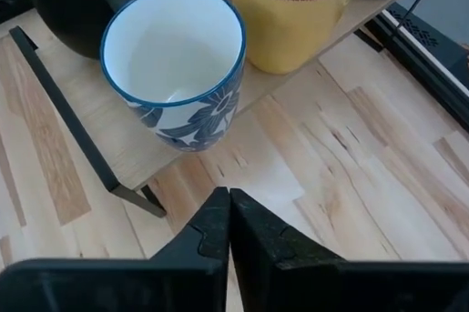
**Question:** left or right for the yellow mug
**Answer:** Right

**Question:** How far in front of the end effector tip, along its axis, is the yellow mug (cm)?
**Answer:** About 13.1 centimeters

**Question:** wrist cam: the yellow mug above or below the jaws' center line, how far
Measure in cm.
**Answer:** Up 6.9 centimeters

